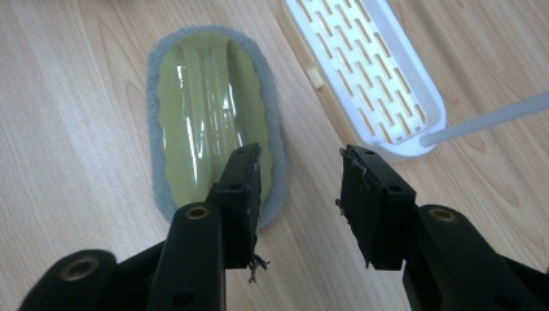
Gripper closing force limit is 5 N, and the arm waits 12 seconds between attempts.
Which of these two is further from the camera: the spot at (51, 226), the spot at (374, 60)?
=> The spot at (374, 60).
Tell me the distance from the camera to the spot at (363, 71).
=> ~20.9 centimeters.
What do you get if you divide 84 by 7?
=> 12
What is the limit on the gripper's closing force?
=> The closing force limit is 5 N.
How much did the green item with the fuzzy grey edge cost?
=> Can't tell from the photo
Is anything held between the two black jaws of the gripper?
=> No, the jaws are open with nothing held between them.
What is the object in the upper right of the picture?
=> A white slotted plastic tray with a handle
